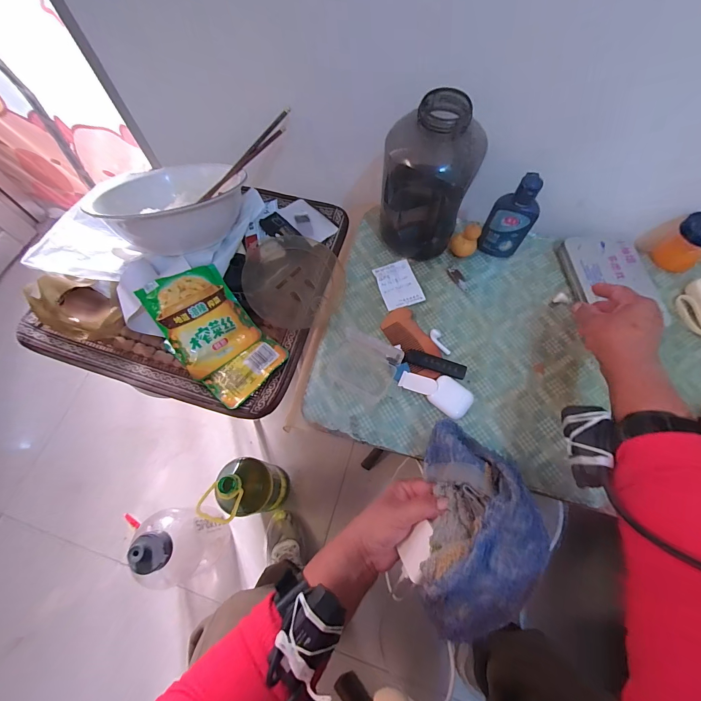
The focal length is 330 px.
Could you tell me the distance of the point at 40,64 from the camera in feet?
2.662

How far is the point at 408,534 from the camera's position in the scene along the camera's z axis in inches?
13.30

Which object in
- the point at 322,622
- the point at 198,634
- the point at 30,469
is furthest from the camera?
the point at 30,469

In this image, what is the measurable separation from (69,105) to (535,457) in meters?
1.328

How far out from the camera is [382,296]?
19.95 inches

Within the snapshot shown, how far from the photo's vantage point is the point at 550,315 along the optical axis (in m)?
0.494

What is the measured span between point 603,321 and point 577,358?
0.357 feet

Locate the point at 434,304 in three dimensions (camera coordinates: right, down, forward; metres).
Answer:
(0.124, -0.068, 0.502)

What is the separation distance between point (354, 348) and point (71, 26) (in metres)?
0.651

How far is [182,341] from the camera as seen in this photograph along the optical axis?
0.426 metres

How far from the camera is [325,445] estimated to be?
0.887 metres

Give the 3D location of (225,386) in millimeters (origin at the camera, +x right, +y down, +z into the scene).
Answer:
(-164, 48, 434)

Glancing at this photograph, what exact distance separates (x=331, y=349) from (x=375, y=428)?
0.128 meters

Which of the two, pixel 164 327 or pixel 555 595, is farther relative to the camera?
pixel 555 595

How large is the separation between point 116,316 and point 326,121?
0.449m

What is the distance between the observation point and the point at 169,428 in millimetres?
1014

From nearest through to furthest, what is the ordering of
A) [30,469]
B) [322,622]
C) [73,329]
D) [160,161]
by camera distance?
[322,622] → [73,329] → [160,161] → [30,469]

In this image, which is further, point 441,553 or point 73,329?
point 73,329

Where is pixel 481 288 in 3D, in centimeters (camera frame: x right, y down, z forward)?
(19.8, -9.3, 51.3)

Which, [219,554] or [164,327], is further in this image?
[219,554]

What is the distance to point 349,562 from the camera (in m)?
0.339

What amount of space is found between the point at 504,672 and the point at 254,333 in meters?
0.574

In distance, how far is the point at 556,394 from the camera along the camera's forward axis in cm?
44.7
